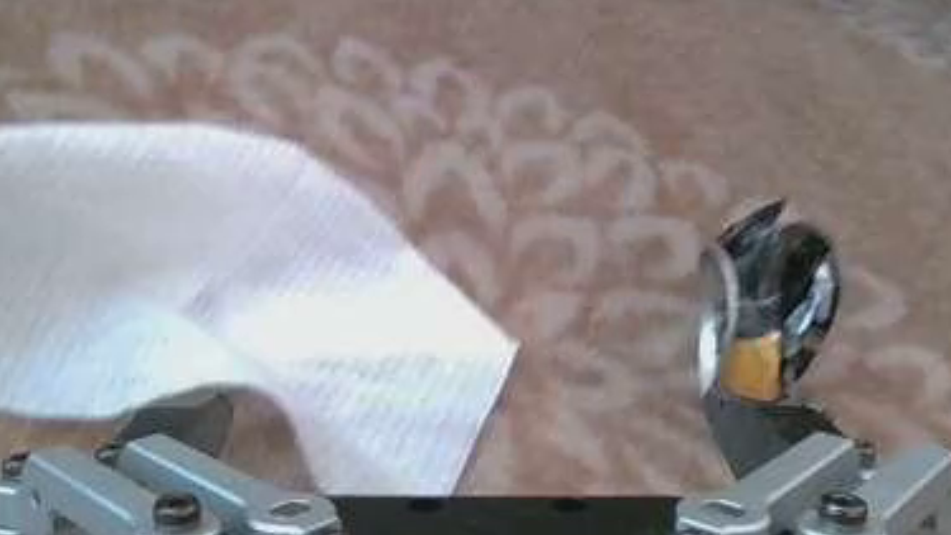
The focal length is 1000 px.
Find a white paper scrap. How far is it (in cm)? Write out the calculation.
Location: (133, 264)
Opposite edges: (135, 406), (200, 124)
Size in pixels = √((200 − 135)² + (406 − 124)²) = 289 px
Physical size ≈ 8.7 cm
Depth = focal length × physical size ÷ size in pixels = 1000 × 8.7 ÷ 289 = 30.1 cm
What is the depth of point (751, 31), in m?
0.69
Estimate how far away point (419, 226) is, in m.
0.38
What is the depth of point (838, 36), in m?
0.73
